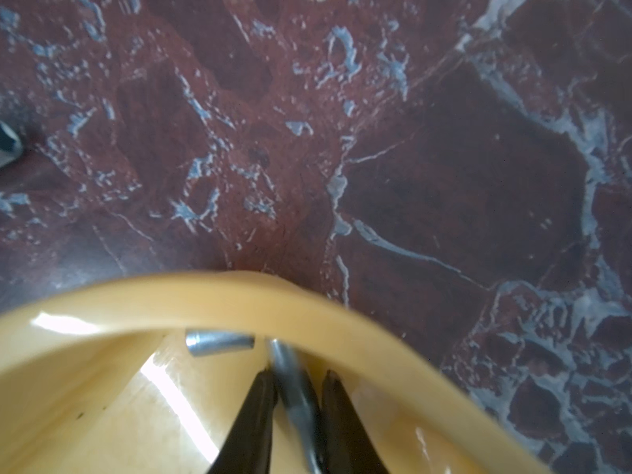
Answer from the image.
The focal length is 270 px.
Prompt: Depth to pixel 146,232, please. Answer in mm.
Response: The distance from the camera to pixel 146,232 comes out to 90 millimetres.

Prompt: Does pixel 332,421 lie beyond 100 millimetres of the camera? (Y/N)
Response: N

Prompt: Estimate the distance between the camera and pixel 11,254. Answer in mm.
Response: Along the camera's viewing axis, pixel 11,254 is 84 millimetres out.

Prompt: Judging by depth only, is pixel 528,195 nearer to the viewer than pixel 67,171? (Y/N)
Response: N

